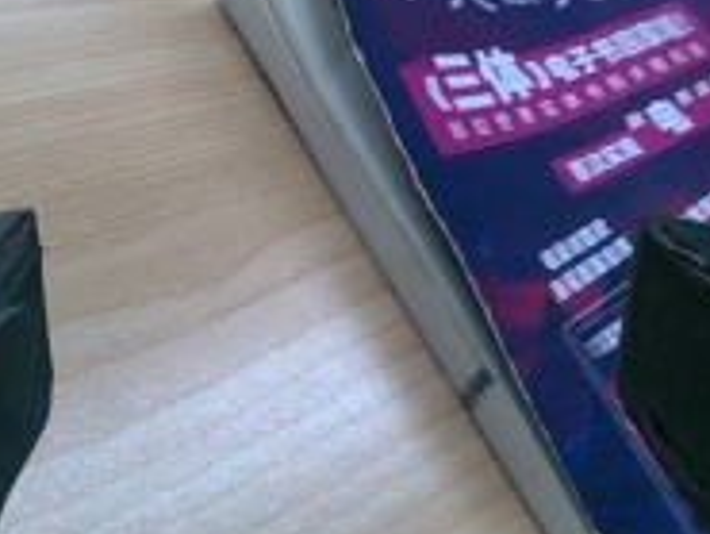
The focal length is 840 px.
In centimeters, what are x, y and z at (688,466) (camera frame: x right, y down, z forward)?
(3.6, 2.2, 9.4)

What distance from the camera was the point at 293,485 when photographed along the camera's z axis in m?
0.153

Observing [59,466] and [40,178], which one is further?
[40,178]

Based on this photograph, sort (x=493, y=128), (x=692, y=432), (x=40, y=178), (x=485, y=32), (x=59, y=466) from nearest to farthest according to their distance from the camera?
1. (x=692, y=432)
2. (x=59, y=466)
3. (x=40, y=178)
4. (x=493, y=128)
5. (x=485, y=32)

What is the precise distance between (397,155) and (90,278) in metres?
0.070

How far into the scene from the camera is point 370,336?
176 millimetres

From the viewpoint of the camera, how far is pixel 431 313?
0.566 feet

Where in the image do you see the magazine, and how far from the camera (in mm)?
(662,178), 215 mm

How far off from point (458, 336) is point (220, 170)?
0.067m

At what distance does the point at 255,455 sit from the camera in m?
0.154

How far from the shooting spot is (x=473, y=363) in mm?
165

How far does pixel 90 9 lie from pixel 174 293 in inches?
3.46

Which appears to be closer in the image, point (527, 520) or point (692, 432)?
point (692, 432)

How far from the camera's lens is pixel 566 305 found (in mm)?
177

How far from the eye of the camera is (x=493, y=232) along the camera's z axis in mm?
178

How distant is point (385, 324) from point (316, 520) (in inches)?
1.82

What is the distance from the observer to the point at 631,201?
0.206m

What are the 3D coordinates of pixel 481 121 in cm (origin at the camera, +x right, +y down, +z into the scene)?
(2.9, -3.4, 19.8)
